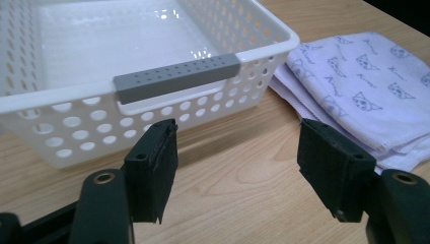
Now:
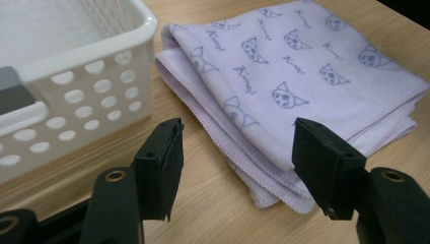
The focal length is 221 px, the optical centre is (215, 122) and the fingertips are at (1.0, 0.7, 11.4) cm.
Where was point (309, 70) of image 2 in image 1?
[380, 86]
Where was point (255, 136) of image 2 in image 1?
[349, 123]
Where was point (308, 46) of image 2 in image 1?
[377, 68]
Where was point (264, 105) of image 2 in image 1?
[348, 105]
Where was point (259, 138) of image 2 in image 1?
[352, 124]
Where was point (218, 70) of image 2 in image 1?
[315, 77]
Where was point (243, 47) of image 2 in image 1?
[329, 63]
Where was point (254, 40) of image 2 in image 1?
[335, 59]
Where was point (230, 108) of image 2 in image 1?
[328, 103]
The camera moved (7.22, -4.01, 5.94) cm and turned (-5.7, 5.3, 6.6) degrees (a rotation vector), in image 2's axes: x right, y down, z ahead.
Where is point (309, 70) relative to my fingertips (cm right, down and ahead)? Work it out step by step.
Match in image 1: (380, 86)
Lens distortion: small
With the camera's turn undone = (380, 86) rotated by (5.7, -5.3, -6.6) degrees = (348, 49)
Disparity in x = 348 - 309 = 39 px
Pixels from centre = 348 - 215 = 133 px
Depth = (focal length * move right - pixels from centre * move ahead) / disparity = (221 * 7.22 - 133 * 5.94) / 39 = (1595.62 - 790.02) / 39 = 805.6 / 39 = 20.7 cm
Right of the camera ~ 9.0 cm
Down from the camera ~ -4.9 cm
From the fingertips = (right, down, depth) - fingertips = (9.0, -4.9, 20.7) - (1.0, 0.7, 11.4) = (8.0, -5.6, 9.3) cm
Between the fingers? no
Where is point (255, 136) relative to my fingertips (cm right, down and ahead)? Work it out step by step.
Match in image 1: (349, 123)
Lens distortion: small
With the camera's turn undone = (349, 123) rotated by (5.7, -5.3, -6.6) degrees = (321, 88)
Disparity in x = 321 - 255 = 66 px
Pixels from centre = 321 - 215 = 106 px
Depth = (focal length * move right - pixels from centre * move ahead) / disparity = (221 * 7.22 - 106 * 5.94) / 66 = (1595.62 - 629.64) / 66 = 965.98 / 66 = 14.6 cm
Right of the camera = (x - centre x) * depth / focal length = (255 - 215) * 14.6 / 221 = 2.6 cm
Down from the camera = (y - centre y) * depth / focal length = (136 - 122) * 14.6 / 221 = 0.9 cm
From the fingertips = (right, down, depth) - fingertips = (2.6, 0.9, 14.6) - (1.0, 0.7, 11.4) = (1.6, 0.2, 3.2) cm
Between the fingers? no
